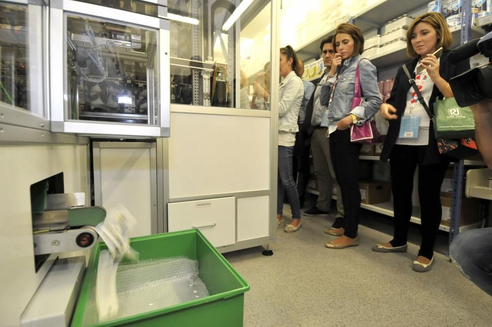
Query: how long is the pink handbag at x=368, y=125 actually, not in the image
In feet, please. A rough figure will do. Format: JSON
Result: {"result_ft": 2}
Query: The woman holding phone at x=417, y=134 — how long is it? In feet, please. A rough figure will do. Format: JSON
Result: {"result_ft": 5}
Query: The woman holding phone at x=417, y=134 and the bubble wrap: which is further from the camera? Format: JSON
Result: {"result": "woman holding phone"}
